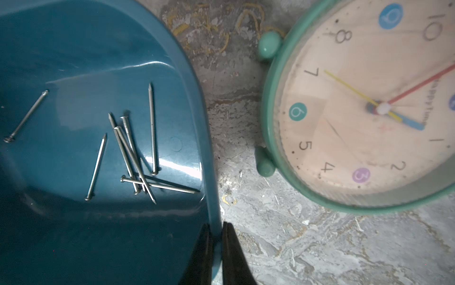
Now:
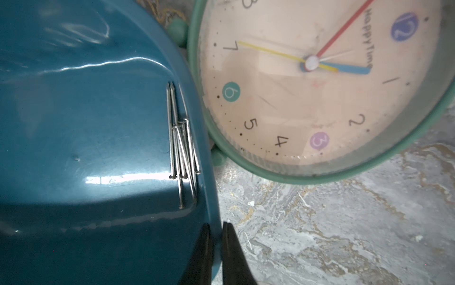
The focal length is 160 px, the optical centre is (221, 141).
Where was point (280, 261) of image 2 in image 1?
[320, 281]
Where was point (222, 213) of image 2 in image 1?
[273, 227]
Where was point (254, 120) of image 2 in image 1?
moved
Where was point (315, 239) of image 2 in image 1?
[360, 262]
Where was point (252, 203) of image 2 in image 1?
[306, 222]
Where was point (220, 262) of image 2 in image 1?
on the gripper
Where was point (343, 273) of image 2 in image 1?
out of view
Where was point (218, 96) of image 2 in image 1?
moved
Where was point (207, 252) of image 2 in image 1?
on the gripper
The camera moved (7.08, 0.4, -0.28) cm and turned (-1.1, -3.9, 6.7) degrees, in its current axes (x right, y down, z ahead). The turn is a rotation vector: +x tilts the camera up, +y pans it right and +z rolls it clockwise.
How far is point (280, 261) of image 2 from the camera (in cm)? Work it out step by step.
Same point in image 1: (320, 281)
Lens distortion: small, but non-square pixels can throw off triangulation
Estimated depth ≈ 16.9 cm
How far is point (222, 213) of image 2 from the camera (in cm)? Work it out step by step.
Same point in image 1: (273, 227)
Lens distortion: small, but non-square pixels can throw off triangulation
Estimated depth ≈ 15.9 cm
